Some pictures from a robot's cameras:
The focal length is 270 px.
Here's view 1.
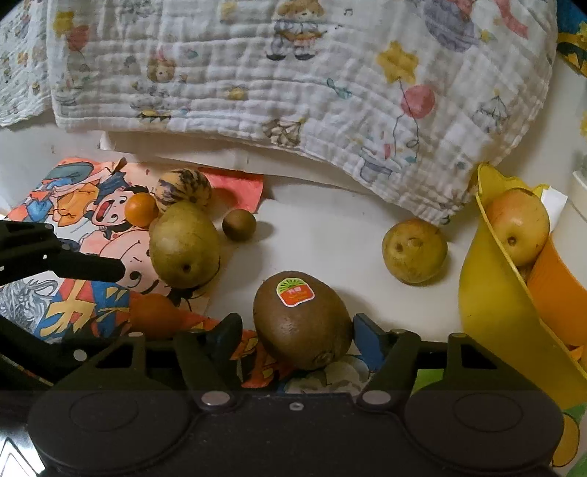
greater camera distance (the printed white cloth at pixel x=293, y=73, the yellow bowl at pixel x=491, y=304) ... the printed white cloth
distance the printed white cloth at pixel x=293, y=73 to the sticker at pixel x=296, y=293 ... 154 millimetres
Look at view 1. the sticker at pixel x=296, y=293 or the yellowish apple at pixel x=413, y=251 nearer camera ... the sticker
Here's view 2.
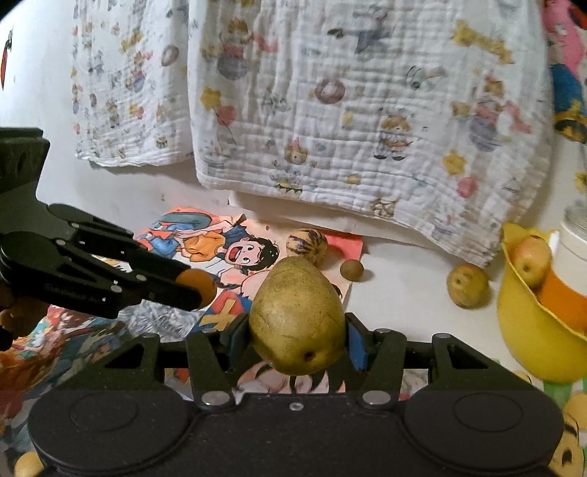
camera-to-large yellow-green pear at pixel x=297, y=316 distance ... 117 millimetres
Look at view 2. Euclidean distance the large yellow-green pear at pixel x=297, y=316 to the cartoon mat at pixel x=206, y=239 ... 337 millimetres
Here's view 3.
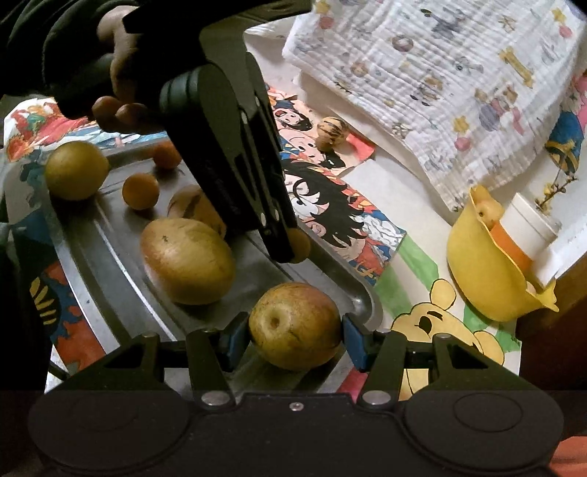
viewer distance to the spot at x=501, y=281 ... 252 millimetres
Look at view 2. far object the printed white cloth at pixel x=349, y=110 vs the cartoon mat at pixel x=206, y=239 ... the cartoon mat
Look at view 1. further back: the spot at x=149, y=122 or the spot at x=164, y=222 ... the spot at x=149, y=122
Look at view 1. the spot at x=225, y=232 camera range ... 232 millimetres
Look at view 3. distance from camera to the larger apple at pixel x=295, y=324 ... 119 millimetres
